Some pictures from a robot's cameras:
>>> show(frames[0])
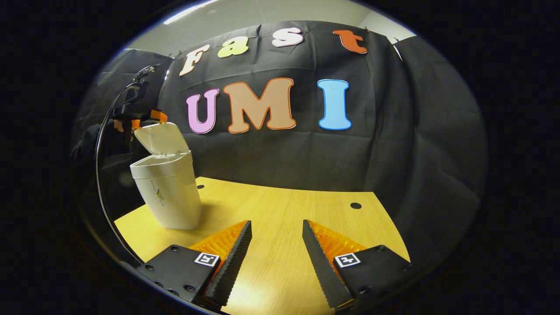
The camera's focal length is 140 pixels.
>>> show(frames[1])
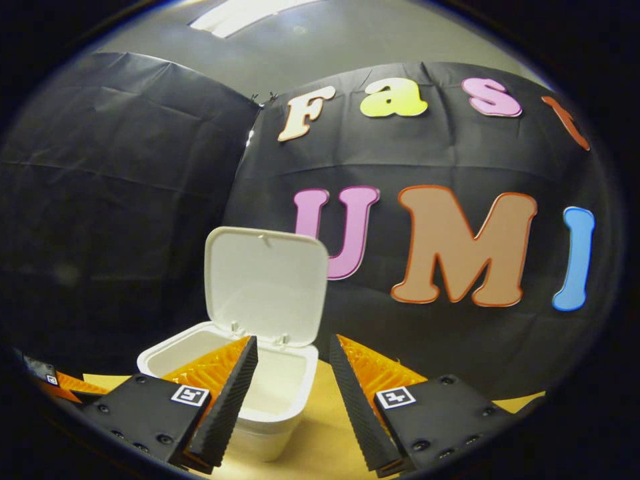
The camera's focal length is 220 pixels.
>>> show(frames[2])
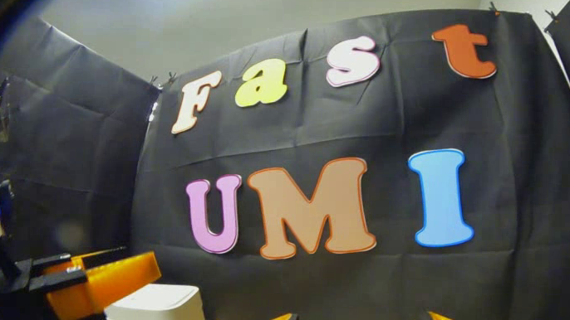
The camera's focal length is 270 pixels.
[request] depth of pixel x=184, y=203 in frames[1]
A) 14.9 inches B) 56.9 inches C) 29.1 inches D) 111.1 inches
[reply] C)
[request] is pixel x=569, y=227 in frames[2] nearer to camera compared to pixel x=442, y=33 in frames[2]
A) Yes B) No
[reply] A)
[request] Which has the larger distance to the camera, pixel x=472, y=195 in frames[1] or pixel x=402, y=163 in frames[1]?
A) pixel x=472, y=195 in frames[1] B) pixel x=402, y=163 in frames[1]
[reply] B)
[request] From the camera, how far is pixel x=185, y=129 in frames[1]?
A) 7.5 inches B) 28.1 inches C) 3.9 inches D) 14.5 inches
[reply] B)
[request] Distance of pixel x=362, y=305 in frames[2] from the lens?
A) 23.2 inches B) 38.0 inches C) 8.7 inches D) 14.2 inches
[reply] A)
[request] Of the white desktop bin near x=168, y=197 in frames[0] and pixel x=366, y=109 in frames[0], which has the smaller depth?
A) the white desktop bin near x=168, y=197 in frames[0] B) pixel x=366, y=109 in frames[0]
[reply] A)
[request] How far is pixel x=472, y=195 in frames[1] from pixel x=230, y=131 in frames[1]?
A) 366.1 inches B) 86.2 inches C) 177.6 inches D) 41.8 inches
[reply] D)
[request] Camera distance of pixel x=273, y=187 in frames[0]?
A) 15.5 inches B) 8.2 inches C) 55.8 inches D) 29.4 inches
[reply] D)
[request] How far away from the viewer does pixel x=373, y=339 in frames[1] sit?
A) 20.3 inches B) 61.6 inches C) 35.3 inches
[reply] A)
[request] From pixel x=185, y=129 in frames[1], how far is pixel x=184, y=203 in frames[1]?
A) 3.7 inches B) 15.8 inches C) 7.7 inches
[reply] B)
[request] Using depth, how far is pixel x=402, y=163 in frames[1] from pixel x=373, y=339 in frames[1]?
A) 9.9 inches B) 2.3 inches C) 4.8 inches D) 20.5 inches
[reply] D)
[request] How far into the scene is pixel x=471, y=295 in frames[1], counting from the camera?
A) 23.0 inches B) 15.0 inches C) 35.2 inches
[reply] B)
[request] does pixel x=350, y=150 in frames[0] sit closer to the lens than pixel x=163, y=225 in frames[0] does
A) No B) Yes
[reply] A)
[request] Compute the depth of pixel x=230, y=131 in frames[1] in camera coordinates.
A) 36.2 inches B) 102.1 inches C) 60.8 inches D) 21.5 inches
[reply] A)
